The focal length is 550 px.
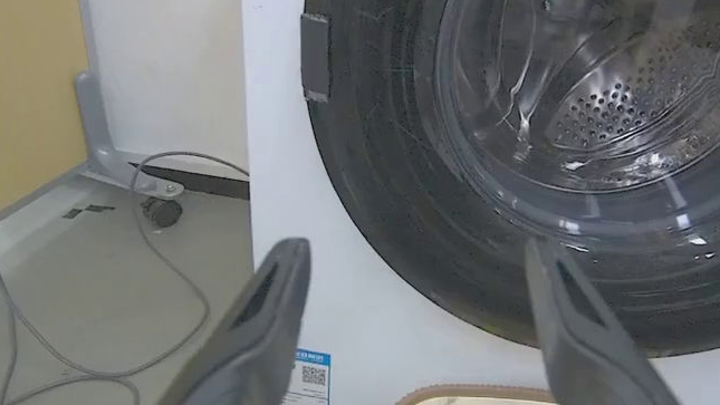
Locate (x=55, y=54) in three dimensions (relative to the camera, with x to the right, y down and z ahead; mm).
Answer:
(-522, -255, 1006)

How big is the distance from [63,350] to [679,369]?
78.8 centimetres

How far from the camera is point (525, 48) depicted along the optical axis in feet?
1.461

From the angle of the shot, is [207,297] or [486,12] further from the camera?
[207,297]

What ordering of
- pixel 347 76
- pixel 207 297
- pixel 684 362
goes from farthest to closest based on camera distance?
1. pixel 207 297
2. pixel 684 362
3. pixel 347 76

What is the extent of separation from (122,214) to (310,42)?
0.848 meters

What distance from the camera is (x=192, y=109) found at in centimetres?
111.2

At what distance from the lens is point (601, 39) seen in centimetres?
43.0

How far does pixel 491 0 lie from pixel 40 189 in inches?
35.81

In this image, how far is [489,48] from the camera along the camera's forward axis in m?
0.446

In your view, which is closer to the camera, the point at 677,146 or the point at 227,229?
the point at 677,146

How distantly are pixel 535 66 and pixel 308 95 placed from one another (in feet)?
0.627

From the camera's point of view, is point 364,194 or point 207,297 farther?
point 207,297

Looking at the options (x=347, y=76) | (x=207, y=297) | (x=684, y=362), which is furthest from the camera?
(x=207, y=297)

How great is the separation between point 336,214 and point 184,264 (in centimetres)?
55.7

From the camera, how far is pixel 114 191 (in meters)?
1.199

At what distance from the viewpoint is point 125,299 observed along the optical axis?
90.0 centimetres

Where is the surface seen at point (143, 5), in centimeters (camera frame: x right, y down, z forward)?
(-38.5, -35.3, 103.5)

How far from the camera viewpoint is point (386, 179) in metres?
0.450

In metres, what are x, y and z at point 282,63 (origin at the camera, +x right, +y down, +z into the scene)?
(-0.061, -0.111, 0.451)

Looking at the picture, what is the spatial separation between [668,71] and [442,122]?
19.2 centimetres

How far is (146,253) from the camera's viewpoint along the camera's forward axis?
3.315 feet

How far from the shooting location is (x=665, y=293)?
0.443 m
